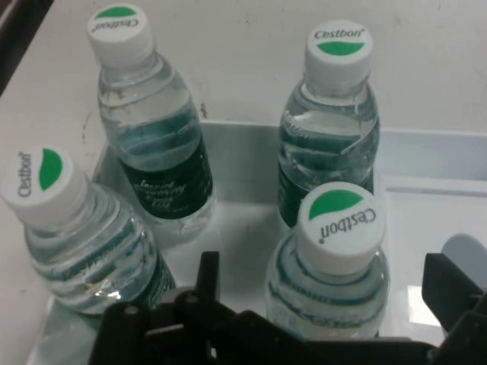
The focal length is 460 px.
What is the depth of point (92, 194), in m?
0.206
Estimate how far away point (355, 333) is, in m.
0.199
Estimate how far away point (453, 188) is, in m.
0.298
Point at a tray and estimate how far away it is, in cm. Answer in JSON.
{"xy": [409, 167], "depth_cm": 34.7}
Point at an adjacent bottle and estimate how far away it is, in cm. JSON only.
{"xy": [329, 131], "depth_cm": 25.0}
